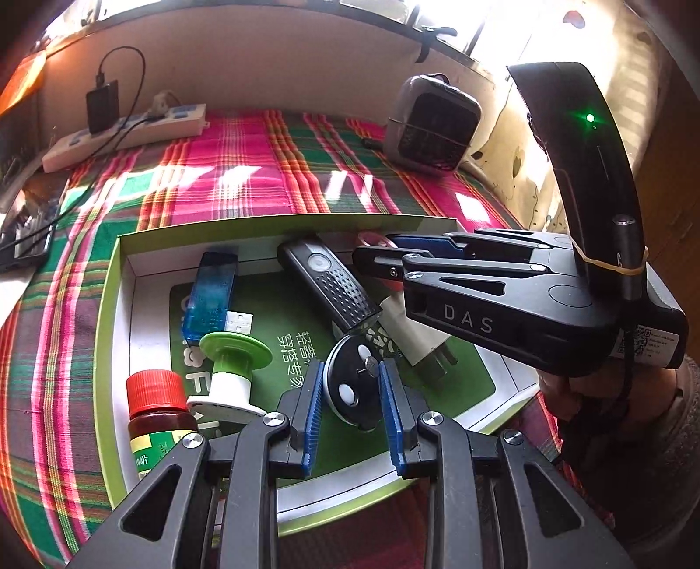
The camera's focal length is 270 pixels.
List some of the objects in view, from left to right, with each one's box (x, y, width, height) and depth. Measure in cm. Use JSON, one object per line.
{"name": "green white box", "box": [94, 214, 443, 320], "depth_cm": 13.0}
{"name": "brown bottle red cap", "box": [126, 369, 62, 50], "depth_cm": 7.7}
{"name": "blue USB flash drive", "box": [182, 252, 56, 94], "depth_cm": 11.9}
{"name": "green white plastic stamp", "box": [188, 331, 85, 94], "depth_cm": 10.2}
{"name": "black remote control", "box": [278, 236, 103, 98], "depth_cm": 13.7}
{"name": "gray portable speaker", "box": [383, 75, 98, 101], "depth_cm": 27.6}

